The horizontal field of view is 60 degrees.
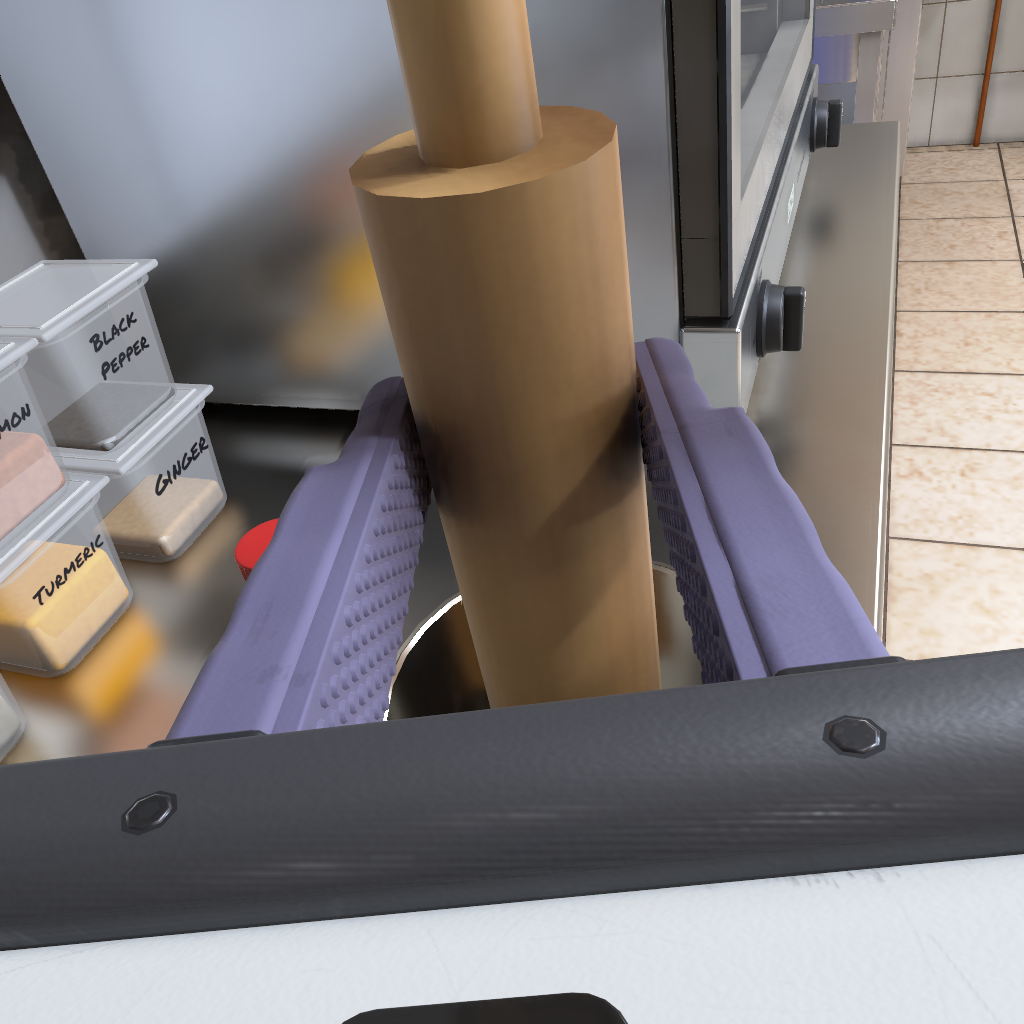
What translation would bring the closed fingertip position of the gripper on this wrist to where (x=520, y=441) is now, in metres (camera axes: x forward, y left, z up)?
(-0.039, 0.002, -0.011)

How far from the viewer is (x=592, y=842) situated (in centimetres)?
6.6

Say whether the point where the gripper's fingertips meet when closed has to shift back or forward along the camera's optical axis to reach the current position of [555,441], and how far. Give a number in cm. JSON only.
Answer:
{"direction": "back", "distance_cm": 3.8}

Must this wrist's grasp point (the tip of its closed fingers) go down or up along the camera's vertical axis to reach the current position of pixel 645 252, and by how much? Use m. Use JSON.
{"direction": "up", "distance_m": 0.131}

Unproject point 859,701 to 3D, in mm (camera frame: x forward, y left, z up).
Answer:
(74, -29, -16)

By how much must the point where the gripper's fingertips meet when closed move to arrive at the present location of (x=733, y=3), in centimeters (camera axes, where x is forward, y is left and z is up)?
(25.4, -11.0, 23.8)

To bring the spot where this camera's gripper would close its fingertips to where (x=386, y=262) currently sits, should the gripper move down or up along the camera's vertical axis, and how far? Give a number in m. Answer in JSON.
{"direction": "up", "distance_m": 0.019}

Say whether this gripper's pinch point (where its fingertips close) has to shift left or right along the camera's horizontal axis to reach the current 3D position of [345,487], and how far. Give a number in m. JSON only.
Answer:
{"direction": "left", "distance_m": 0.032}

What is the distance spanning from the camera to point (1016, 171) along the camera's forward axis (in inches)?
123.06

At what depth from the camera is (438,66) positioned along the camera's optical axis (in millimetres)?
141

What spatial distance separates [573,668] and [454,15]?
13.5 cm

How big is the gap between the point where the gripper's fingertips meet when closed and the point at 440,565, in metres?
0.36

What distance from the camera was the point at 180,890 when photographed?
2.67 inches

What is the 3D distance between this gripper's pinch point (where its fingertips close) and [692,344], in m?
0.38

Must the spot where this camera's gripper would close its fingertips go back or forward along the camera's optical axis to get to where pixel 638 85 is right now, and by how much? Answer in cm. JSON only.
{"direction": "forward", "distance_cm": 27.0}

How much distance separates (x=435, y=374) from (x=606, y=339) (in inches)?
1.26

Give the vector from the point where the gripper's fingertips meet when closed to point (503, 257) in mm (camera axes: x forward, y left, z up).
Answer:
(-61, 5, 17)

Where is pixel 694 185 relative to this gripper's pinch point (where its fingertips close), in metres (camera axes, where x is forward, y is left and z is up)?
(0.296, -0.098, 0.159)

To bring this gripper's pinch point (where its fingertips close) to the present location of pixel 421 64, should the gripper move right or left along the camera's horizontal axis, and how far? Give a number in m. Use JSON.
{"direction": "left", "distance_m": 0.018}

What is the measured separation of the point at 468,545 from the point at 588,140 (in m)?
0.08
